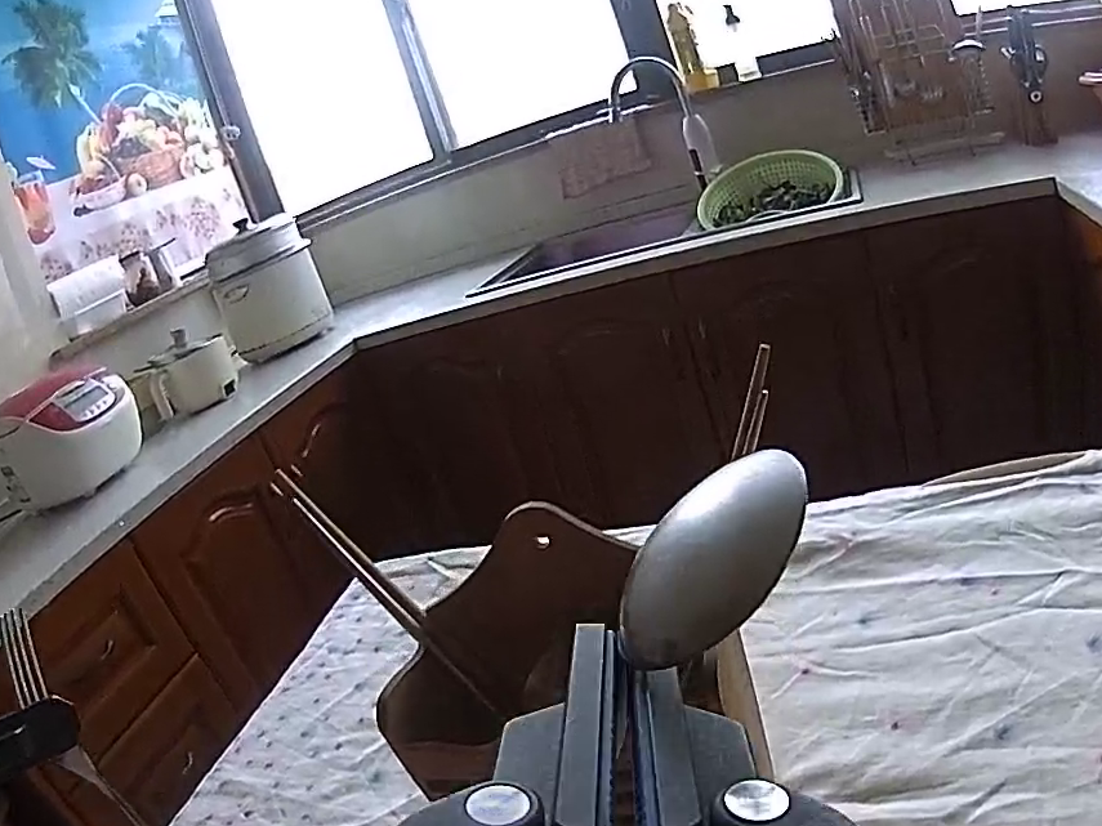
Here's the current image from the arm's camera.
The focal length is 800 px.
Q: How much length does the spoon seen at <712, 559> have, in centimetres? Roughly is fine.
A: 4 centimetres
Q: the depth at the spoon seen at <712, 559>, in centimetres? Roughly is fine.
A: 11 centimetres
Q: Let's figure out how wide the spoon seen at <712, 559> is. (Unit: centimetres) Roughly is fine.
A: 2 centimetres
